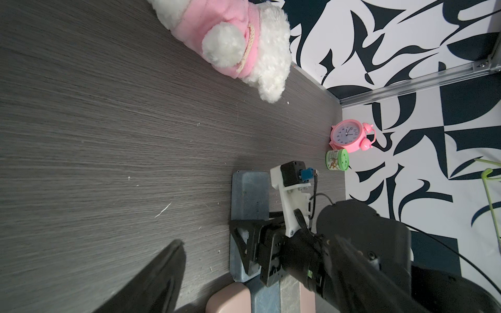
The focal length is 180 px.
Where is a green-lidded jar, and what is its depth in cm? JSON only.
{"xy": [336, 157], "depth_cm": 57.2}
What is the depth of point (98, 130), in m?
0.190
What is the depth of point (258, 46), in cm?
26.1
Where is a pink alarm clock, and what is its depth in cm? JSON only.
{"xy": [348, 134], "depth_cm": 59.5}
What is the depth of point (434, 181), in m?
0.578
